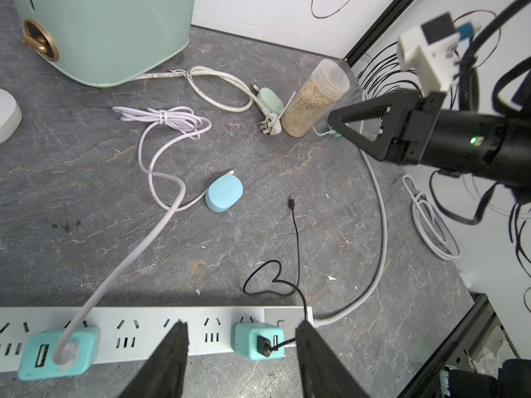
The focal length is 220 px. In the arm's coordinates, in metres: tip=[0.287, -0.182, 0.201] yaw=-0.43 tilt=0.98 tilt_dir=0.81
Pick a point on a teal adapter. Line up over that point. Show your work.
Teal adapter: pixel (253, 339)
Where the gripper would land: (167, 316)
Offset right in the image ≈ 0.070 m
Offset up in the image ≈ -0.018 m
Image right, in the arm's axes = (cos(yaw), sin(yaw)) = (cos(-0.43), sin(-0.43)) = (0.909, -0.417)
Image up, in the arm's axes = (-sin(yaw), cos(yaw)) = (0.417, 0.909)
Move = offset right × image right + offset up × image up = 0.070 × (0.909, -0.417) + (-0.018) × (0.417, 0.909) = (0.056, -0.046) m
Goal = tip + move = (0.287, -0.182) + (0.056, -0.046) = (0.343, -0.228) m
Distance to move = √(0.056² + (-0.046)²) = 0.072 m
Lined up before moving (within 0.02 m)? 0.072 ≥ 0.02, so no
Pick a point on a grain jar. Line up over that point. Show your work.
Grain jar: pixel (313, 100)
Where the gripper would land: (167, 316)
Offset right in the image ≈ 0.192 m
Offset up in the image ≈ 0.322 m
Image right, in the arm's axes = (cos(yaw), sin(yaw)) = (cos(-0.43), sin(-0.43)) = (0.909, -0.417)
Image up, in the arm's axes = (-sin(yaw), cos(yaw)) = (0.417, 0.909)
Move = offset right × image right + offset up × image up = 0.192 × (0.909, -0.417) + 0.322 × (0.417, 0.909) = (0.309, 0.213) m
Goal = tip + move = (0.287, -0.182) + (0.309, 0.213) = (0.596, 0.031) m
Distance to move = √(0.309² + 0.213²) = 0.375 m
Lined up before moving (within 0.02 m)? 0.375 ≥ 0.02, so no
